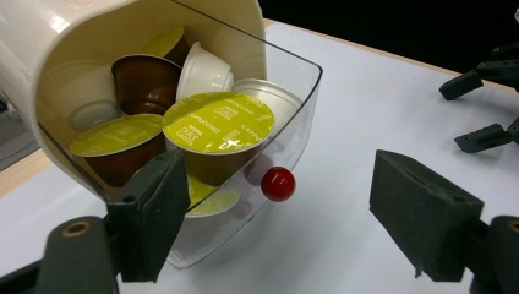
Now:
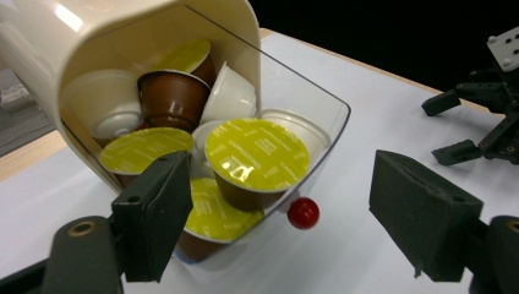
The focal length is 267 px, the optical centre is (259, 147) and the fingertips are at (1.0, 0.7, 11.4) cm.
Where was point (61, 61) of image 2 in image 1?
[37, 63]
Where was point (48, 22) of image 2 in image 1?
[31, 27]
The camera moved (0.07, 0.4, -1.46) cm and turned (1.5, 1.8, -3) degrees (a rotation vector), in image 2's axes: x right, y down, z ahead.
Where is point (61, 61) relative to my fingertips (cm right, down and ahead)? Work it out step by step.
Match in image 1: (37, 63)
Lens distortion: small
With the camera's turn undone = (37, 63) rotated by (-1.5, -1.8, 3) degrees = (29, 57)
Parallax in x = 29 - 61 = -32 px
Pixels from centre = 29 - 259 = -230 px
Depth = (focal length × move right - pixels from centre × move ahead) / parallax = (267 × 0.07 - (-230) × (-1.46)) / (-32) = (18.69 - 335.8) / (-32) = -317.11 / (-32) = 9.9 cm
Right of the camera = (x - centre x) × depth / focal length = (61 - 259) × 9.9 / 267 = -7.3 cm
Down from the camera = (y - centre y) × depth / focal length = (61 - 147) × 9.9 / 267 = -3.2 cm
Offset = (right, down, depth) - fingertips = (-7.3, -3.2, 9.9) - (1.0, 0.7, 11.4) = (-8.3, -3.9, -1.5) cm
Between the fingers? no
